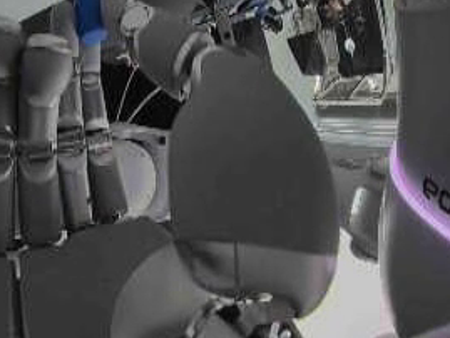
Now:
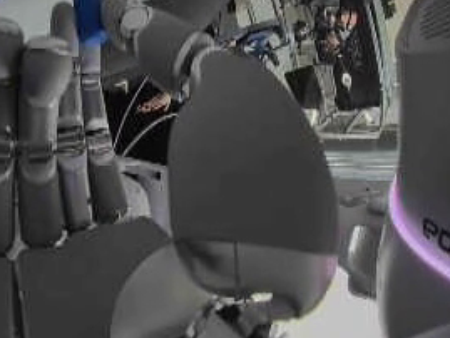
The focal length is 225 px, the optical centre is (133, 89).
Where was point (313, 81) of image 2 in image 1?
[317, 47]
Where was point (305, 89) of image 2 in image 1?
[308, 55]
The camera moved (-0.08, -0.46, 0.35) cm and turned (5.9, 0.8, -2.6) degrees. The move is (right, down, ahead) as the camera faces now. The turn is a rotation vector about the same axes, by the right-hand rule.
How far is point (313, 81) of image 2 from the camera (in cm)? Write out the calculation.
In image 1: (317, 47)
Lens distortion: too large to triangulate
Depth ≈ 204.1 cm
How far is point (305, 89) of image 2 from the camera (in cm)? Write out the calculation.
In image 1: (308, 55)
Lens distortion: too large to triangulate
Depth ≈ 218.5 cm
